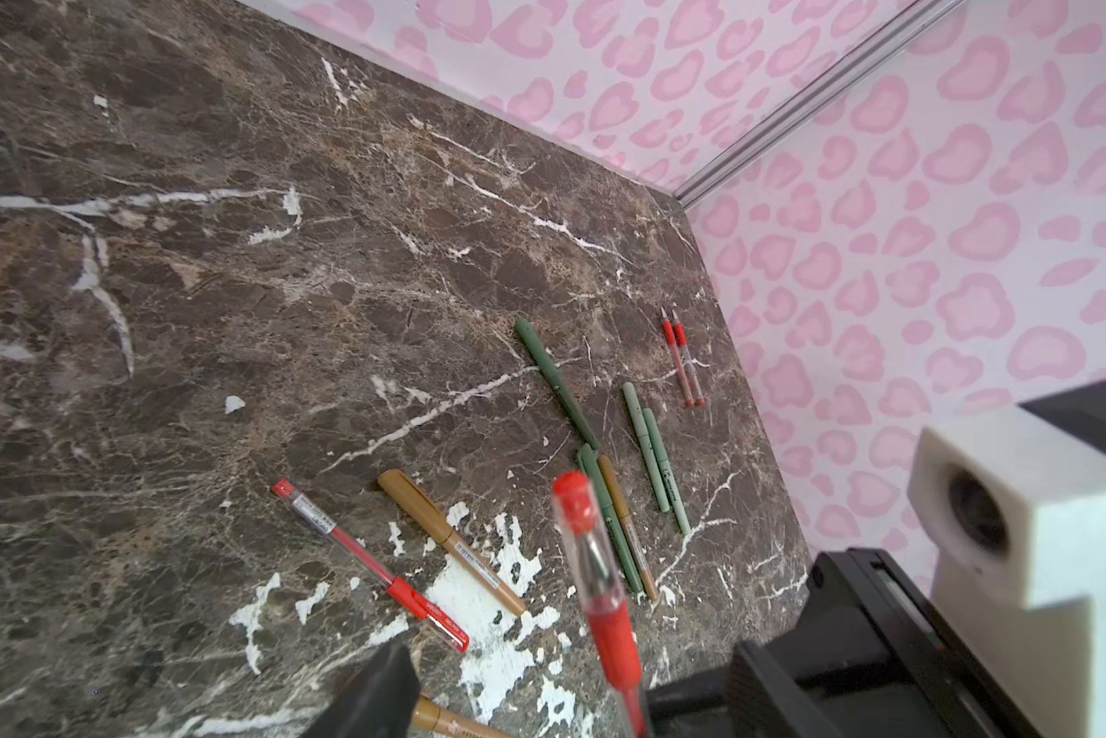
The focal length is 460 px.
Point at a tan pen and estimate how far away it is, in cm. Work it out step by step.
Pixel: (404, 493)
Opposite edges: (384, 471), (524, 611)
Span in the image = sqrt((524 - 384)^2 + (611 - 471)^2) = 198 px
Real span ≈ 13.6 cm
Depth = focal length * real span / span in the image = 460 * 13.6 / 198 = 31.6 cm
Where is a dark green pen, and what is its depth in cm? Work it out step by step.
Pixel: (531, 340)
Opposite edges: (517, 318), (597, 448)
Span in the image = sqrt((597 - 517)^2 + (448 - 318)^2) = 153 px
Real span ≈ 13.8 cm
Depth = focal length * real span / span in the image = 460 * 13.8 / 153 = 41.5 cm
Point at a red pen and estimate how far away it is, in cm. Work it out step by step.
Pixel: (395, 586)
Opposite edges: (275, 484), (467, 646)
Span in the image = sqrt((467 - 275)^2 + (646 - 484)^2) = 251 px
Real span ≈ 14.6 cm
Depth = focal length * real span / span in the image = 460 * 14.6 / 251 = 26.8 cm
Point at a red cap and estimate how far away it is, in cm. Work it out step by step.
Pixel: (572, 493)
Opposite edges: (565, 474), (590, 528)
Span in the image = sqrt((590 - 565)^2 + (528 - 474)^2) = 60 px
Real span ≈ 1.3 cm
Depth = focal length * real span / span in the image = 460 * 1.3 / 60 = 10.0 cm
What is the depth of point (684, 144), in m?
0.744
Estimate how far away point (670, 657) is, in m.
0.437
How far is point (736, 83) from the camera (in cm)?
65.2
